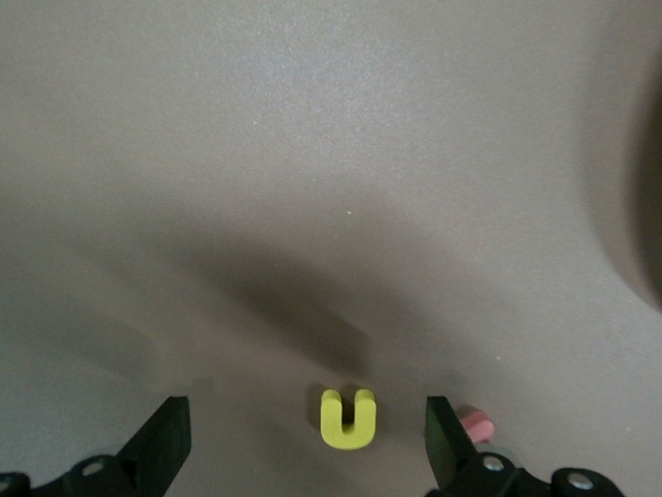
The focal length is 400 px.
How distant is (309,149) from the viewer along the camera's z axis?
0.152 metres

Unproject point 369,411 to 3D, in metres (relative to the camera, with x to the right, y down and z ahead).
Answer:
(0.015, 0.066, 0.167)

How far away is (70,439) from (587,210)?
23.8 cm

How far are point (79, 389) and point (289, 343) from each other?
0.092 metres

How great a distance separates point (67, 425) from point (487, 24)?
235mm

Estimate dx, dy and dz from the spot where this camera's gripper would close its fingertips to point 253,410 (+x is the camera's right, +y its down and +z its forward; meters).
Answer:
(-0.025, 0.006, 0.009)

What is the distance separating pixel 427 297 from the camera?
0.166 m

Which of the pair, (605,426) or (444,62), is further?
(605,426)

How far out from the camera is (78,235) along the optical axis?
0.156 metres

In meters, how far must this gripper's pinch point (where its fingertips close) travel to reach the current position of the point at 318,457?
0.033

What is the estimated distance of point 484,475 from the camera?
9.9 centimetres

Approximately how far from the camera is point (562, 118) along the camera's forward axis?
153mm

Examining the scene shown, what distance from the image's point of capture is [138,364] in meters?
0.168

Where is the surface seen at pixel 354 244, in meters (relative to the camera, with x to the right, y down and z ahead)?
(0.008, -0.003, 0.160)

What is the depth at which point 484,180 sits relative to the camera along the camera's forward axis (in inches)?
6.16

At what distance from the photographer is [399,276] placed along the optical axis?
0.163m

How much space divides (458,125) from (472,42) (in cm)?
3.0

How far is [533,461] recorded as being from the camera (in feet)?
0.600

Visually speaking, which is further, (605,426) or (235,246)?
(605,426)

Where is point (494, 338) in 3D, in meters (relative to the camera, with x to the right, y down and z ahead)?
(0.068, 0.036, 0.170)

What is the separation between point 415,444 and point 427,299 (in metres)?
0.068

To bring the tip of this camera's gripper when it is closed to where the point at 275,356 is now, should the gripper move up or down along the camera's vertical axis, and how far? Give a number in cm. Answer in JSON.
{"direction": "up", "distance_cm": 1.9}

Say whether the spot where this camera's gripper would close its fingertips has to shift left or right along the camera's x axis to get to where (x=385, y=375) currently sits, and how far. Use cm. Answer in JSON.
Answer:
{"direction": "right", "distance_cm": 3.2}

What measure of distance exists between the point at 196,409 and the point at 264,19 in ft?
0.519
